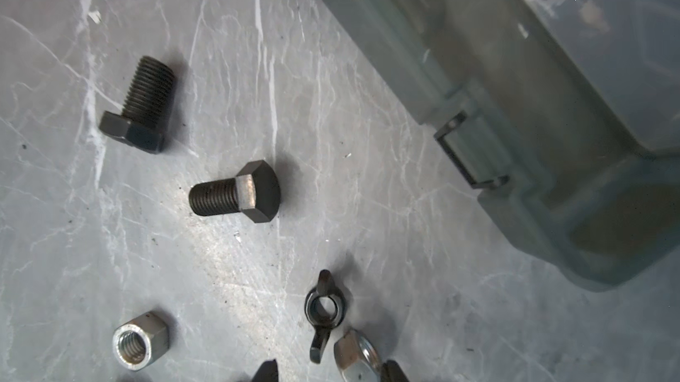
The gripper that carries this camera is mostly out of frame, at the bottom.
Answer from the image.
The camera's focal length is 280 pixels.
- left or right of the jaws: the silver nut at x=355, y=369
- right
- How big is the gap between the gripper tips and the black wing nut at x=322, y=309?
- 4.6 centimeters
- How far must you still advance to be level with the silver nut at x=355, y=369?
- 1.6 centimeters
